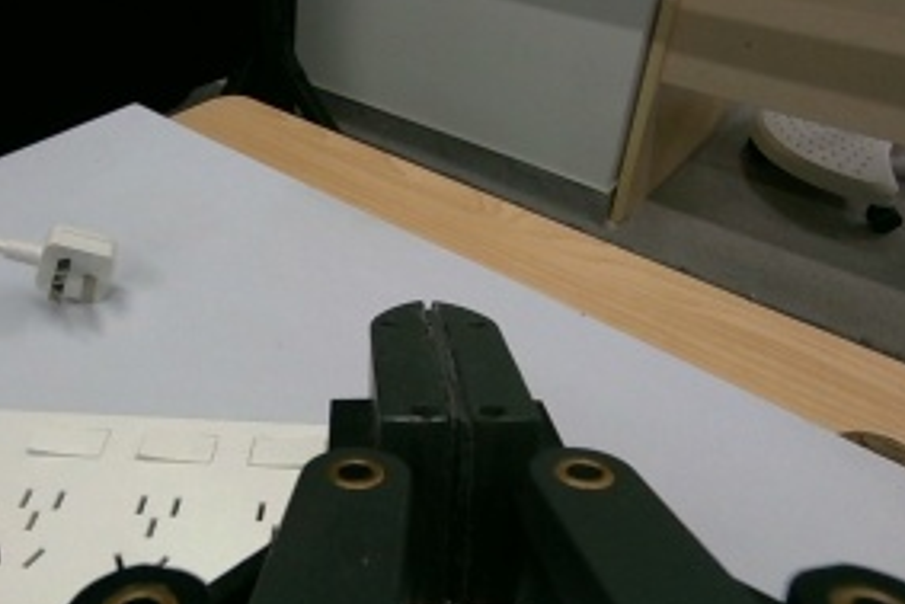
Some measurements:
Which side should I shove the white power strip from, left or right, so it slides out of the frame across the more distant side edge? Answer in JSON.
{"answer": "left"}
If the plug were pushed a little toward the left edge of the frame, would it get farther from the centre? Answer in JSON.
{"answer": "yes"}
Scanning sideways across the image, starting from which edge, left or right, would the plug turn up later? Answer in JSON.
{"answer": "right"}
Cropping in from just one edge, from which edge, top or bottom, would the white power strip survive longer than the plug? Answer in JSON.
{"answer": "top"}
